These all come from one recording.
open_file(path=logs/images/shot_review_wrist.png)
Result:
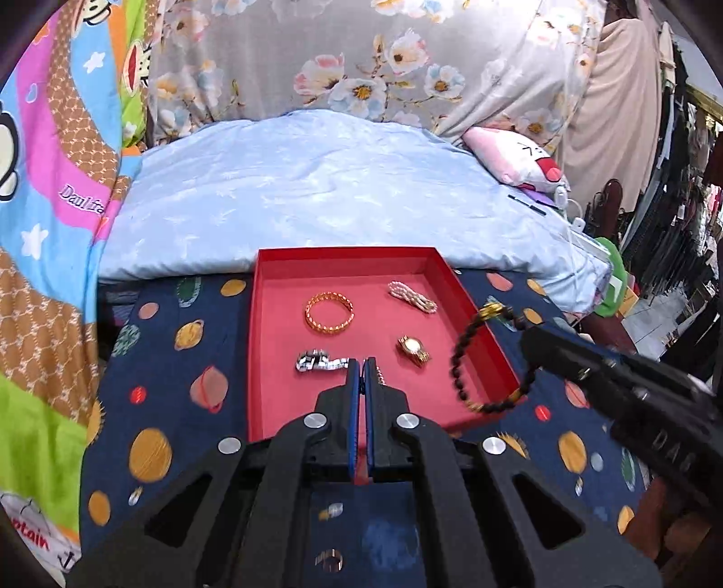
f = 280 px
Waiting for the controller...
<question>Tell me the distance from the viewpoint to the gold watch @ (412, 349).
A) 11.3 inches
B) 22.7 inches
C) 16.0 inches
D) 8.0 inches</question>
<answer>A</answer>
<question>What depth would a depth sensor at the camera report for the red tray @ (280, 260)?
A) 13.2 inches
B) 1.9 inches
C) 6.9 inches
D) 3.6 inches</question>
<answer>A</answer>
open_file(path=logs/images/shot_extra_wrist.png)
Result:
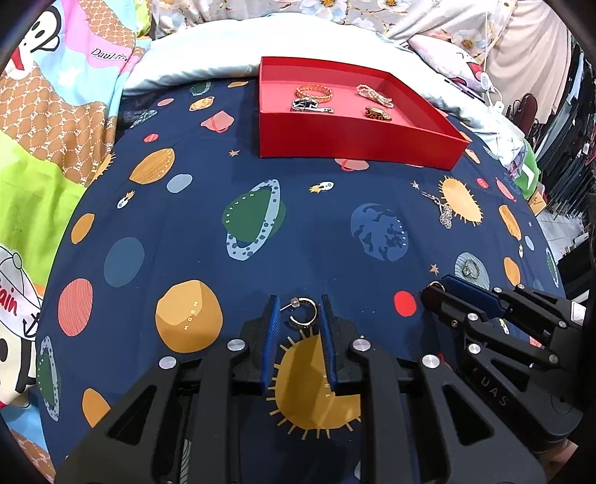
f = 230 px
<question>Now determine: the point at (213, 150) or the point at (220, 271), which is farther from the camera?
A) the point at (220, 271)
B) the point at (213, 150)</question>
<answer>B</answer>
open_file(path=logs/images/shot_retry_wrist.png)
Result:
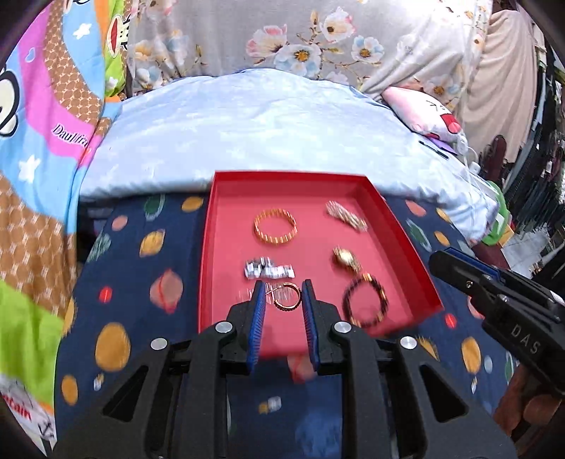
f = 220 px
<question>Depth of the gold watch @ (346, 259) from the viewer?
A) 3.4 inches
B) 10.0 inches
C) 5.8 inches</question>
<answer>B</answer>
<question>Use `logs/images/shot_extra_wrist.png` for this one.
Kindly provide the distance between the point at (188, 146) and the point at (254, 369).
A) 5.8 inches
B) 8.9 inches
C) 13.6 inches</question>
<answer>B</answer>
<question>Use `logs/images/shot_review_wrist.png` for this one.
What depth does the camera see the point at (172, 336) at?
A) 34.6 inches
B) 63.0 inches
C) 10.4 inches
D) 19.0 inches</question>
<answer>C</answer>
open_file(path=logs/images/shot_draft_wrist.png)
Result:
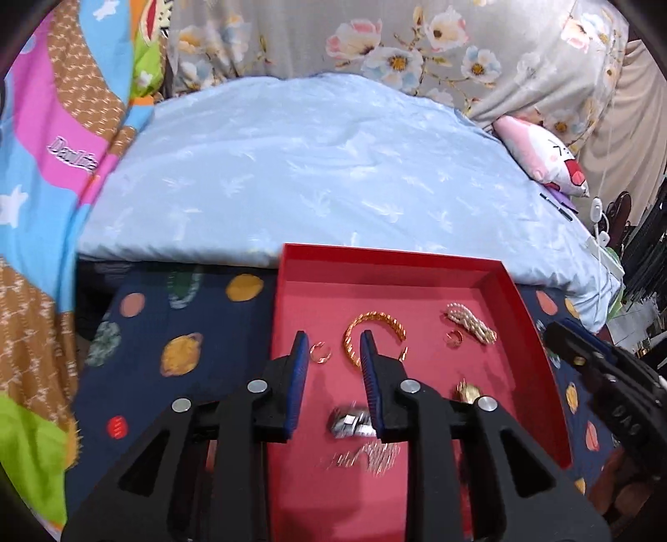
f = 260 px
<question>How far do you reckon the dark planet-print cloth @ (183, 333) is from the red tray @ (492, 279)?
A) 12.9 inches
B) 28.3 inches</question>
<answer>A</answer>
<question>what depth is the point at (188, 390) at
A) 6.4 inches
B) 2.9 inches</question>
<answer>A</answer>
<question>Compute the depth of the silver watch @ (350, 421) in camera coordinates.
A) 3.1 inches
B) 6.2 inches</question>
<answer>B</answer>
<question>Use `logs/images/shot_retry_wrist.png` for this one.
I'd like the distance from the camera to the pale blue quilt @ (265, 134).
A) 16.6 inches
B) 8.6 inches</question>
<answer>A</answer>
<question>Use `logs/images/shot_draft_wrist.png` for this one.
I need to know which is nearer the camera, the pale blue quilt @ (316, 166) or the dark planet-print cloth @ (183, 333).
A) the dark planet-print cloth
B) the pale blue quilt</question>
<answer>A</answer>
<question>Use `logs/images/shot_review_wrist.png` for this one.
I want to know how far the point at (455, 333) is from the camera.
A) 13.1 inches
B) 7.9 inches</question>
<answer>A</answer>
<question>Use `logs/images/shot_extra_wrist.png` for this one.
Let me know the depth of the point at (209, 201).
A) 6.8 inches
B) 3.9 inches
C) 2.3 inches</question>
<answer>A</answer>
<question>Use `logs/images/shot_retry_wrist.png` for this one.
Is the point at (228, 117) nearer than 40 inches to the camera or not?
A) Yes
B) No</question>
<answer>A</answer>
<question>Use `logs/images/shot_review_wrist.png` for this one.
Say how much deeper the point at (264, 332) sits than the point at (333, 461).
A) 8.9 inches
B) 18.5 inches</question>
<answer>A</answer>
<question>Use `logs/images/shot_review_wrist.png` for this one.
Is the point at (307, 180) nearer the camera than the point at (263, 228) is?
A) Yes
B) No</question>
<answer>B</answer>
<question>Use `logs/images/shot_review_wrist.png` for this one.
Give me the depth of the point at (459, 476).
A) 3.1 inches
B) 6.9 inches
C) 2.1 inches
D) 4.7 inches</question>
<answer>C</answer>
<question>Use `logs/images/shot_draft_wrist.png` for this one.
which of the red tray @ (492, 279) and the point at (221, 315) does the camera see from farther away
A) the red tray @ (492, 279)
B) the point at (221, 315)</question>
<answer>A</answer>
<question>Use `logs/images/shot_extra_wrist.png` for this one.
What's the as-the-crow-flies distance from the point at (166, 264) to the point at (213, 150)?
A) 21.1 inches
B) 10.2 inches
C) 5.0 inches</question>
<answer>C</answer>
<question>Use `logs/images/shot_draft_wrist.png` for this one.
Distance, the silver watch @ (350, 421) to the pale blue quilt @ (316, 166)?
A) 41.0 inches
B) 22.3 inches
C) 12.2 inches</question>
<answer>C</answer>
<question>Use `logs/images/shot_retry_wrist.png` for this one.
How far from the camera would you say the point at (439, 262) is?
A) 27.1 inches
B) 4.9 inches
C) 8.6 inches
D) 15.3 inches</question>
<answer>B</answer>
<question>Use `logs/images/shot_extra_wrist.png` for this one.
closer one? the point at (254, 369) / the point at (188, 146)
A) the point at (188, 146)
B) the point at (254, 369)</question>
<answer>B</answer>
